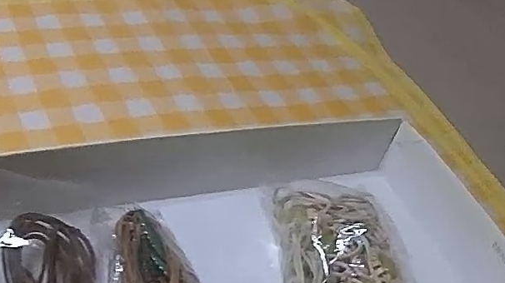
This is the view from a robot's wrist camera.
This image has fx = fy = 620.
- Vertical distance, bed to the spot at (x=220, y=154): 0.031 m
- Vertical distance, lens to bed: 0.276 m
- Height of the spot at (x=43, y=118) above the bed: 0.000 m
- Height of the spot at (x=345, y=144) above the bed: 0.027 m
